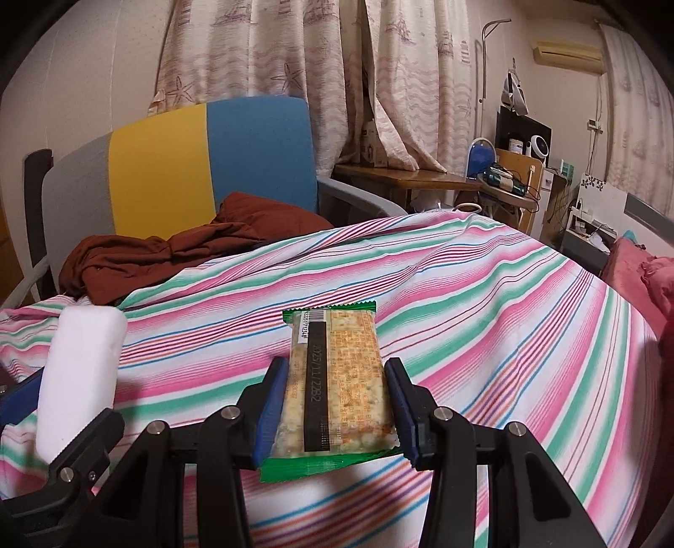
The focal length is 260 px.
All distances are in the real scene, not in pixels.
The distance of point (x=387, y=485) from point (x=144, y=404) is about 175 mm.
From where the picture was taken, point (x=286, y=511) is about 98 mm away.
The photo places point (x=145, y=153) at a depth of 580 mm.
